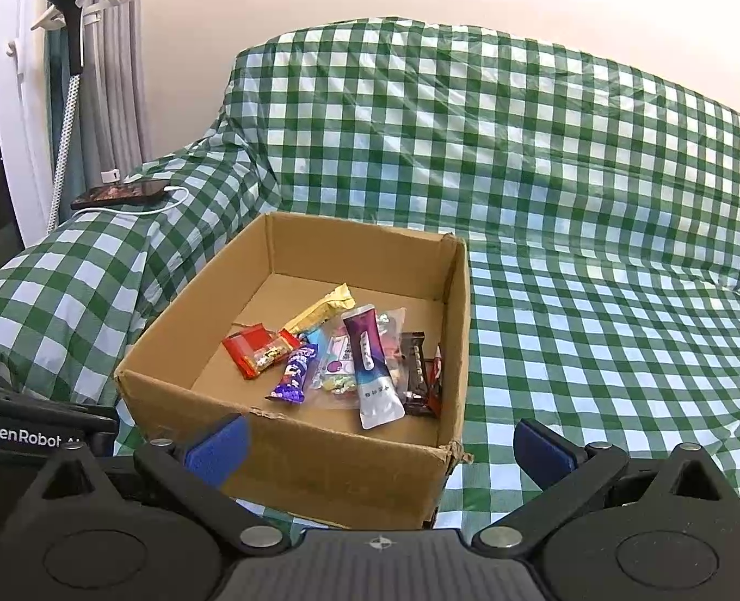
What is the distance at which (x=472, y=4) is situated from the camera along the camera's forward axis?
2.425 ft

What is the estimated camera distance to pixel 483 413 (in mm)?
443

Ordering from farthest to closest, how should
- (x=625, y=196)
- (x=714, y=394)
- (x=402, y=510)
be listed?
(x=625, y=196), (x=714, y=394), (x=402, y=510)

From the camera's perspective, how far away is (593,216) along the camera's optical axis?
0.747 meters

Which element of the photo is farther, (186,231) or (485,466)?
(186,231)

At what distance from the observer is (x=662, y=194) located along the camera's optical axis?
0.695 meters

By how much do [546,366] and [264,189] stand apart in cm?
62.6

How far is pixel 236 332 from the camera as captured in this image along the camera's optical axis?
497 mm

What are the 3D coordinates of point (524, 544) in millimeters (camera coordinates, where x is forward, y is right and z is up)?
(52, 24, -38)

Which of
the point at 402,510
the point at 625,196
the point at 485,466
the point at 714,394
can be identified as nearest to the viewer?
the point at 402,510

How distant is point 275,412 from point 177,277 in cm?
28.5

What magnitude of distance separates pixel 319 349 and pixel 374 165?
1.495ft

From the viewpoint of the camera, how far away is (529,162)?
73.1cm

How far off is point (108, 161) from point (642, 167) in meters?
1.233

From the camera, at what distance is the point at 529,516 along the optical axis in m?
0.059

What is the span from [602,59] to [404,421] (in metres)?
0.810

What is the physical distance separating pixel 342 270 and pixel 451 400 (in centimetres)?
31.1

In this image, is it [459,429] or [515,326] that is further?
[515,326]

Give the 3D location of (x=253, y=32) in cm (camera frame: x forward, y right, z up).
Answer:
(84.7, -30.1, 68.9)

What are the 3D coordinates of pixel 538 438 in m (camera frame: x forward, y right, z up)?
(0.109, 0.050, -0.041)

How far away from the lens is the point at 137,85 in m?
0.915

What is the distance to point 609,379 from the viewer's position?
0.489 metres

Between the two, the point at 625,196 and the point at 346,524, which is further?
the point at 625,196
